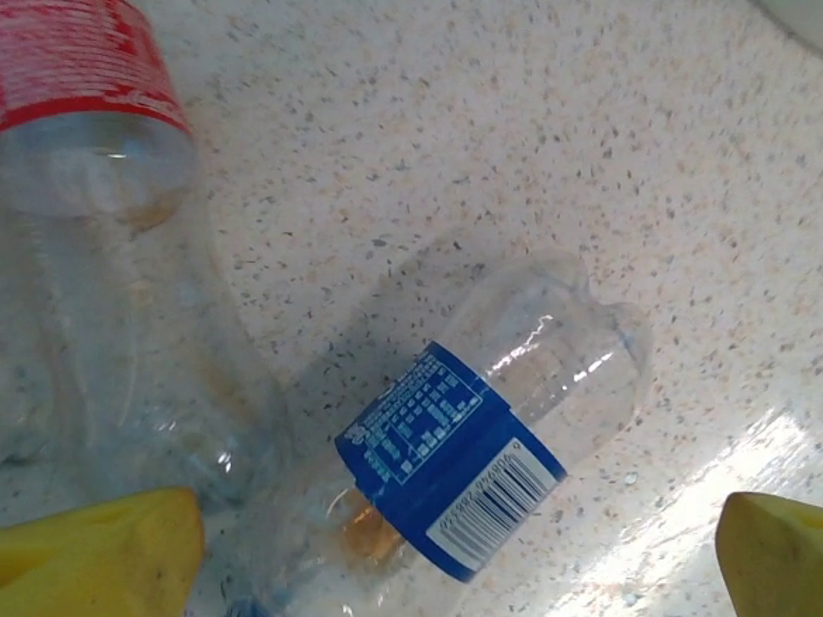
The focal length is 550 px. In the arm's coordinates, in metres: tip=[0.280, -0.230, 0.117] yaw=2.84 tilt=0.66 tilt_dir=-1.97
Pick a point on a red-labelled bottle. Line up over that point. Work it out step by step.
Red-labelled bottle: at (97, 194)
Where the gripper would land: (445, 489)
Error right in the image ~ -0.099 m
Error up in the image ~ 0.080 m
Image right, in the arm's axes = (cos(yaw), sin(yaw)) = (cos(2.84), sin(2.84)) = (-0.955, 0.297)
Image up, in the arm's axes = (-sin(yaw), cos(yaw)) = (-0.297, -0.955)
Move = error right * image right + error up * image up = -0.099 * (-0.955, 0.297) + 0.080 * (-0.297, -0.955) = (0.071, -0.106) m
New position = tip + move = (0.280, -0.230) + (0.071, -0.106) = (0.351, -0.336) m
Length of the move = sqrt(0.071**2 + (-0.106)**2) = 0.128 m
Lined up to begin with (within 0.02 m)? 0.128 >= 0.02, so no
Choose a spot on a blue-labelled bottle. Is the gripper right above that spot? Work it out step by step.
Blue-labelled bottle: at (457, 454)
Where the gripper would land: (445, 489)
Error right in the image ~ 0.003 m
Error up in the image ~ 0.009 m
Image right, in the arm's axes = (cos(yaw), sin(yaw)) = (cos(2.84), sin(2.84)) = (-0.955, 0.297)
Image up, in the arm's axes = (-sin(yaw), cos(yaw)) = (-0.297, -0.955)
Move = error right * image right + error up * image up = 0.003 * (-0.955, 0.297) + 0.009 * (-0.297, -0.955) = (-0.006, -0.008) m
New position = tip + move = (0.280, -0.230) + (-0.006, -0.008) = (0.274, -0.238) m
Length of the move = sqrt((-0.006)**2 + (-0.008)**2) = 0.010 m
Lined up (within 0.02 m)? 0.010 < 0.02, so yes
